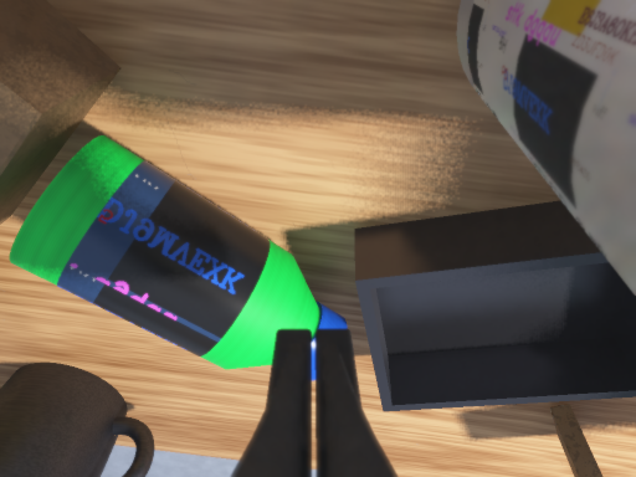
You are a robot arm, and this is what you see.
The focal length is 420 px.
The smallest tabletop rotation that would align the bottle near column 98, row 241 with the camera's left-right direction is 38 deg.
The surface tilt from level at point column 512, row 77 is 90 deg.
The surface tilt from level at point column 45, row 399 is 88 deg.
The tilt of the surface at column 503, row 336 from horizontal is 0 deg.
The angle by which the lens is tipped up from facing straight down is 36 deg.
